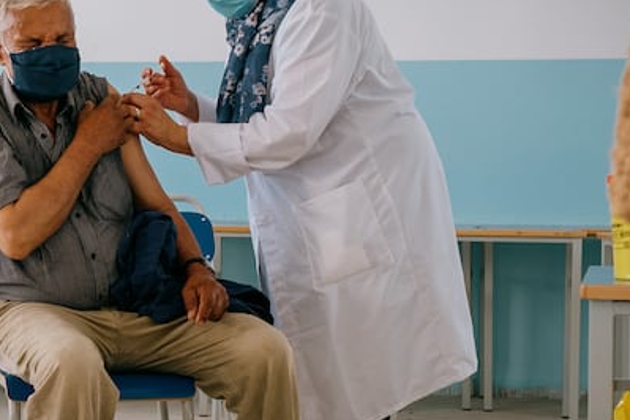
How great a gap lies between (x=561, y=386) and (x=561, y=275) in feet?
1.48

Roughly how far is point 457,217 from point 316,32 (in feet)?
9.44

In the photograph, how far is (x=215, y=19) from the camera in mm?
5396

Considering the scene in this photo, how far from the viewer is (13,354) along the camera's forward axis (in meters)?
2.21

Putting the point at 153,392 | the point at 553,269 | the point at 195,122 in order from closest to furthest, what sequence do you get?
the point at 153,392
the point at 195,122
the point at 553,269

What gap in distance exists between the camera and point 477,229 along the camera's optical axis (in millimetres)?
4758

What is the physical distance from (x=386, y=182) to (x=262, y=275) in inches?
12.9

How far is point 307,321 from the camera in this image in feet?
8.52

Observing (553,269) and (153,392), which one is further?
(553,269)

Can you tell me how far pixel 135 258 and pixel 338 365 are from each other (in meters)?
0.47

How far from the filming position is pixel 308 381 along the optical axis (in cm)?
258

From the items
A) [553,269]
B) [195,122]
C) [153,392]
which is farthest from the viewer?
[553,269]

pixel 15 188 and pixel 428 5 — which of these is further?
pixel 428 5

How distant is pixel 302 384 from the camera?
2.58 m

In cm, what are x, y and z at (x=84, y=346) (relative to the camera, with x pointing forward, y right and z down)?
(215, -39, 23)

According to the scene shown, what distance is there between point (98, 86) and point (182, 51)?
2857 millimetres

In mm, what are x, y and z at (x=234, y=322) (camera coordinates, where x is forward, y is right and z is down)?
(2419, -154, 216)

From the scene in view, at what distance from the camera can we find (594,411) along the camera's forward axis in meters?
1.91

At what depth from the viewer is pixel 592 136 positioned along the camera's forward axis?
5274 millimetres

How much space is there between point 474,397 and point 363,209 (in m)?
2.87

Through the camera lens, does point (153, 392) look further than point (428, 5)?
No

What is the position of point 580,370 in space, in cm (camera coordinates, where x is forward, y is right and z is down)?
(517, 106, 64)

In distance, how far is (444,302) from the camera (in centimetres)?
263
